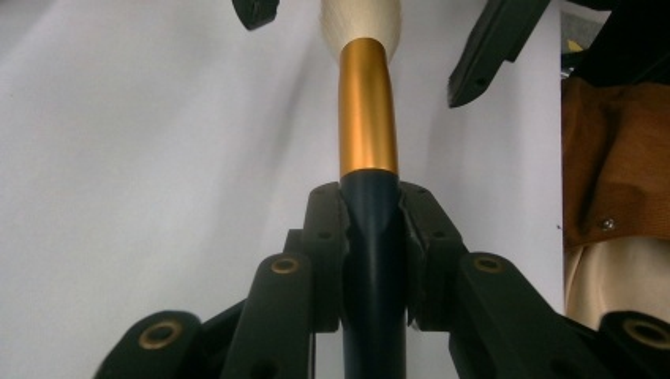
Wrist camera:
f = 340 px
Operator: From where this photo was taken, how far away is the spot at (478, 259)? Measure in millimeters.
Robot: About 68 millimeters
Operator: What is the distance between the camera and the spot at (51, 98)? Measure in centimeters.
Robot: About 15.5 centimeters
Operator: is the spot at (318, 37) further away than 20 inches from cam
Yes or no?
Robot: No
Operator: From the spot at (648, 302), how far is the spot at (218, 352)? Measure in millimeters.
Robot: About 252 millimeters
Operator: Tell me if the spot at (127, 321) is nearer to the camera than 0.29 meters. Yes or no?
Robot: Yes
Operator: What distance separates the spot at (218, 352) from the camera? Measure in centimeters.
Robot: About 6.3 centimeters
